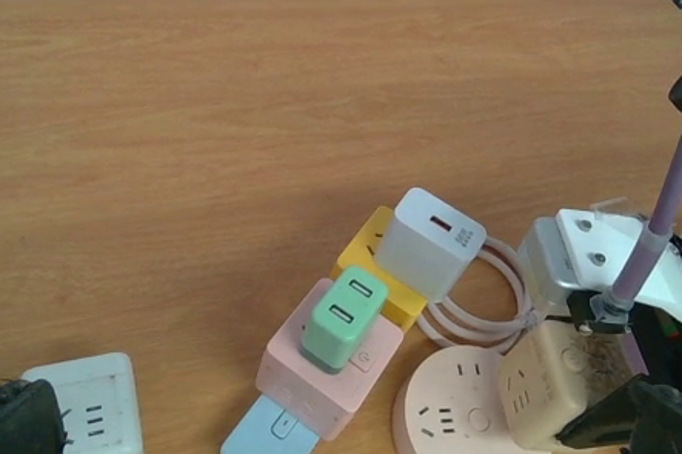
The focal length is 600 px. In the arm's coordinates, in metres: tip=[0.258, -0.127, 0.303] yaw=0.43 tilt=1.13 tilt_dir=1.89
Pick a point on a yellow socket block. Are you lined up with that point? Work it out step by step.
Yellow socket block: at (404, 308)
Going straight down, the gripper lands: below the image
Offset right in the image ≈ 0.085 m
Offset up in the image ≈ 0.139 m
Image right, in the arm's axes = (cos(yaw), sin(yaw)) = (cos(0.43), sin(0.43)) = (0.909, 0.417)
Image up, in the arm's axes = (-sin(yaw), cos(yaw)) = (-0.417, 0.909)
Move = offset right × image right + offset up × image up = 0.085 × (0.909, 0.417) + 0.139 × (-0.417, 0.909) = (0.019, 0.162) m
Goal = tip + move = (0.258, -0.127) + (0.019, 0.162) = (0.277, 0.035) m
Distance to move = √(0.019² + 0.162²) = 0.163 m
Lined up (within 0.02 m)? 0.163 ≥ 0.02, so no
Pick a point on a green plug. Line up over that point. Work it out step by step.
Green plug: at (351, 302)
Going straight down, the gripper lands: below the image
Offset right in the image ≈ 0.042 m
Offset up in the image ≈ 0.113 m
Image right, in the arm's axes = (cos(yaw), sin(yaw)) = (cos(0.43), sin(0.43)) = (0.909, 0.417)
Image up, in the arm's axes = (-sin(yaw), cos(yaw)) = (-0.417, 0.909)
Move = offset right × image right + offset up × image up = 0.042 × (0.909, 0.417) + 0.113 × (-0.417, 0.909) = (-0.009, 0.120) m
Goal = tip + move = (0.258, -0.127) + (-0.009, 0.120) = (0.249, -0.007) m
Distance to move = √((-0.009)² + 0.120²) = 0.120 m
Already lined up (within 0.02 m)? 0.120 ≥ 0.02, so no
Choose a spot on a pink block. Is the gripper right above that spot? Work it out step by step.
Pink block: at (320, 400)
Going straight down, the gripper lands: below the image
Offset right in the image ≈ 0.039 m
Offset up in the image ≈ 0.083 m
Image right, in the arm's axes = (cos(yaw), sin(yaw)) = (cos(0.43), sin(0.43)) = (0.909, 0.417)
Image up, in the arm's axes = (-sin(yaw), cos(yaw)) = (-0.417, 0.909)
Move = offset right × image right + offset up × image up = 0.039 × (0.909, 0.417) + 0.083 × (-0.417, 0.909) = (0.001, 0.092) m
Goal = tip + move = (0.258, -0.127) + (0.001, 0.092) = (0.259, -0.035) m
Distance to move = √(0.001² + 0.092²) = 0.092 m
Lined up (within 0.02 m)? 0.092 ≥ 0.02, so no
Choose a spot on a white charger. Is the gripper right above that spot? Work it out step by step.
White charger: at (96, 387)
Going straight down, the gripper lands: below the image
Offset right in the image ≈ -0.079 m
Offset up in the image ≈ 0.086 m
Image right, in the arm's axes = (cos(yaw), sin(yaw)) = (cos(0.43), sin(0.43)) = (0.909, 0.417)
Image up, in the arm's axes = (-sin(yaw), cos(yaw)) = (-0.417, 0.909)
Move = offset right × image right + offset up × image up = -0.079 × (0.909, 0.417) + 0.086 × (-0.417, 0.909) = (-0.108, 0.045) m
Goal = tip + move = (0.258, -0.127) + (-0.108, 0.045) = (0.150, -0.082) m
Distance to move = √((-0.108)² + 0.045²) = 0.117 m
Lined up (within 0.02 m)? 0.117 ≥ 0.02, so no
